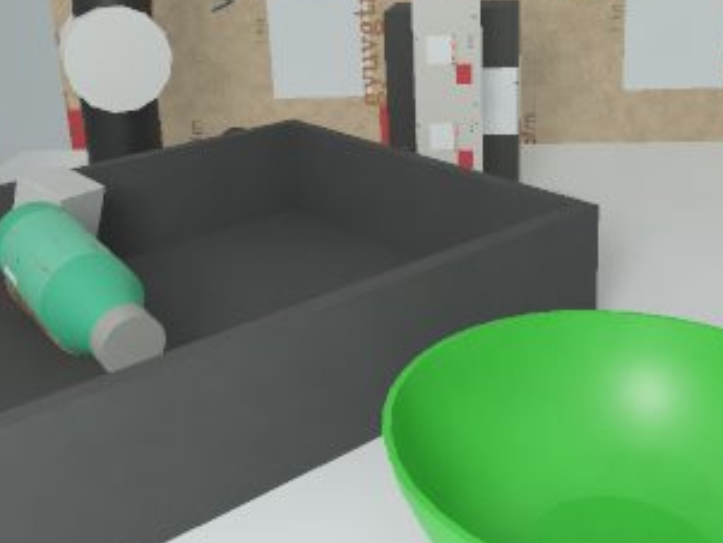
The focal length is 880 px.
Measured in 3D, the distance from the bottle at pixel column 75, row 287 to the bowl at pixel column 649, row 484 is two hundred sixty-one millimetres.
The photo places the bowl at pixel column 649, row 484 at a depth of three hundred seventy-eight millimetres.
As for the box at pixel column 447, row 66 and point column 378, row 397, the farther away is the box at pixel column 447, row 66.
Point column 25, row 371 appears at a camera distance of four hundred ninety-two millimetres.
